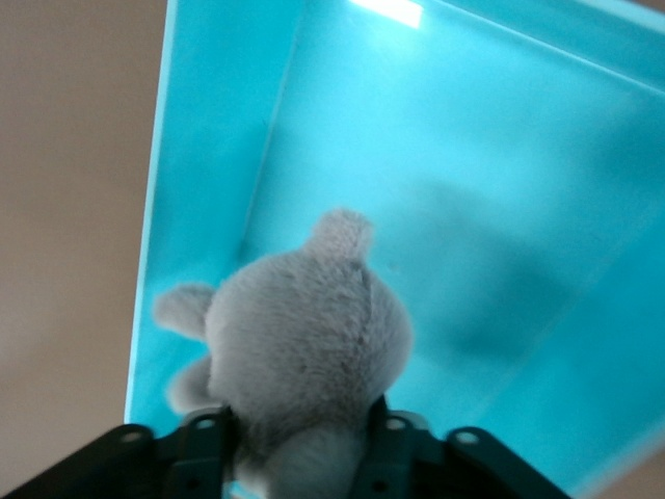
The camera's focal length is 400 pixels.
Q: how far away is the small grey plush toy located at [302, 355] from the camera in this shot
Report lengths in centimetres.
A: It's roughly 12.7 centimetres from the lens.
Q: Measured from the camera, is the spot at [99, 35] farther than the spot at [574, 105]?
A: yes
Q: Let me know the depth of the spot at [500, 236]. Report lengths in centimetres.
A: Depth: 24.5 centimetres.
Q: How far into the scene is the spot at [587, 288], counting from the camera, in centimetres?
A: 24.3 centimetres, roughly.
